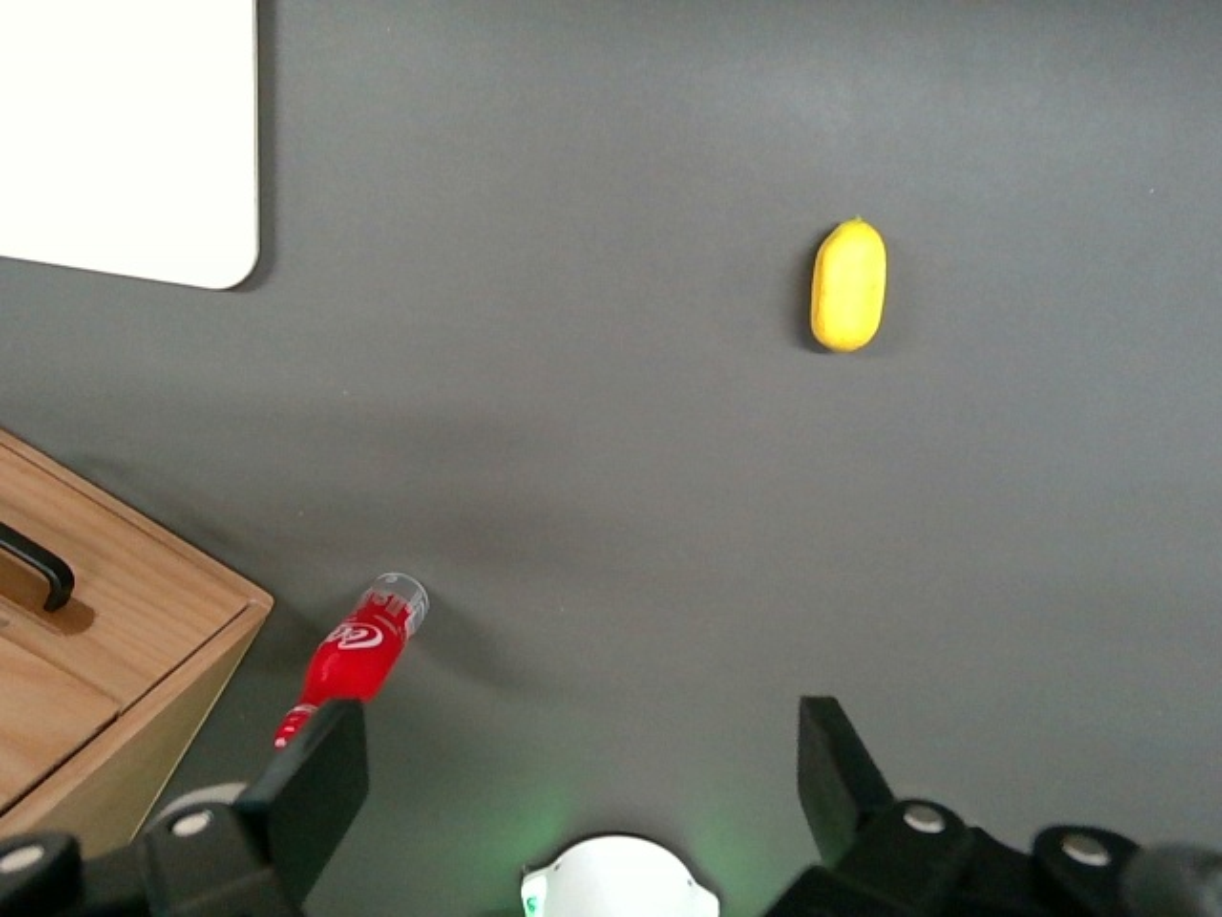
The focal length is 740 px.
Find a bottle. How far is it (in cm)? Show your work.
Pixel: (350, 667)
Endpoints: (319, 646), (380, 687)
Span in pixels = √((380 − 319)² + (687 − 646)²) = 73 px
Actual span ≈ 5.1 cm
Distance = focal length × actual span ÷ span in pixels = 740 × 5.1 ÷ 73 = 51.7 cm
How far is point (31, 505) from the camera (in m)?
0.546
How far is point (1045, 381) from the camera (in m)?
0.536
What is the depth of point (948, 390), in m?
0.542
